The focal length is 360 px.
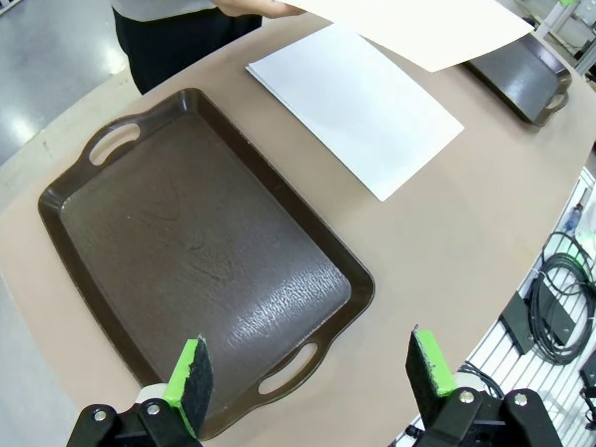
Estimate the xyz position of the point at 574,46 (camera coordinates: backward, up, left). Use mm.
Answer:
(-1927, 1374, -2110)

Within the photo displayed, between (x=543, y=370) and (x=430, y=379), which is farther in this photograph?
(x=543, y=370)

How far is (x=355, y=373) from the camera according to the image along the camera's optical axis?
0.403 meters

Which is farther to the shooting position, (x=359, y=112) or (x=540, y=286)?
(x=540, y=286)

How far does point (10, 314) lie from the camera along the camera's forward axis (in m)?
1.114

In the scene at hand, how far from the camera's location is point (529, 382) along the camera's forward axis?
55.0 cm

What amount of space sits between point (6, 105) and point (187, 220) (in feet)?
5.948

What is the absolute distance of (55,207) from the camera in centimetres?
42.4

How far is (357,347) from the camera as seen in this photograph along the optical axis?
413mm

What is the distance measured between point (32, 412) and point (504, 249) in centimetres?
161.5

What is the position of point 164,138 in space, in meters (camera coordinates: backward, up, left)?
(-0.477, 0.121, 0.189)

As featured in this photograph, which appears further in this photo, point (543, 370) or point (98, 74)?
point (98, 74)

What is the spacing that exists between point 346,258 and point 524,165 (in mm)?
376

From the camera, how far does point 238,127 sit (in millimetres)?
496

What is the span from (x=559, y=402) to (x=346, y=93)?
73.5cm

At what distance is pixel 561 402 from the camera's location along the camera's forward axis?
53.7 centimetres

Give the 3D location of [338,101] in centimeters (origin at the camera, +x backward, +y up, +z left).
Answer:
(-52.9, 18.7, -6.2)

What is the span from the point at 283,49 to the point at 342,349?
473 mm

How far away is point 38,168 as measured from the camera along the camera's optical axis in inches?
51.54

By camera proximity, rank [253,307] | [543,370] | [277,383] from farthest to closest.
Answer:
[543,370]
[253,307]
[277,383]

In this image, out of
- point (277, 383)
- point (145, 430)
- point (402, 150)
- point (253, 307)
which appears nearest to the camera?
point (145, 430)

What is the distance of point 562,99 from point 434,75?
29.4cm

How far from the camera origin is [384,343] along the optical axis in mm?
418
